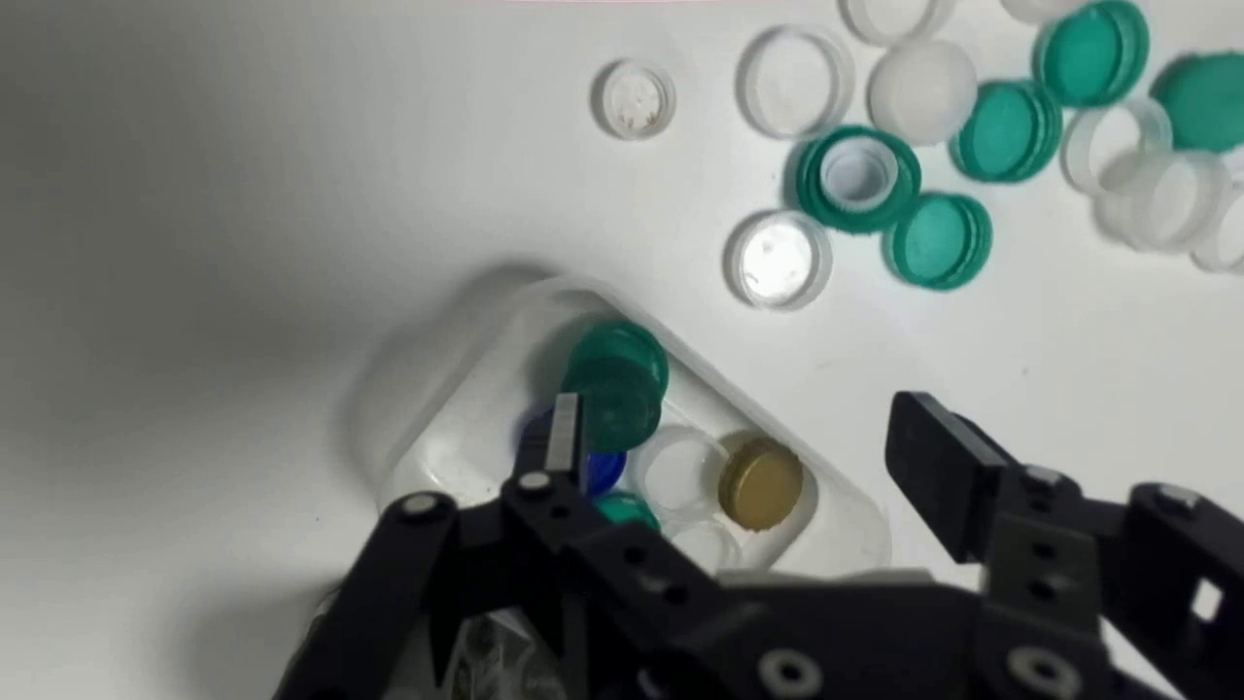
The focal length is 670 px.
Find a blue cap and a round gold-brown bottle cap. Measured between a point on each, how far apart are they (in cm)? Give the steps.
Blue cap: at (604, 471), depth ≈ 27.1 cm
Round gold-brown bottle cap: at (763, 485), depth ≈ 28.4 cm
Gap in the image plane ≈ 6.8 cm
Depth gap = 28.4 − 27.1 = 1.3 cm
Total distance = √(gap in the image plane² + depth gap²) = √(6.8² + 1.3²) = 6.9 cm
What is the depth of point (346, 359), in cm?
25.6
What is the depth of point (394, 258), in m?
0.249
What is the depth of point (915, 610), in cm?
8.5
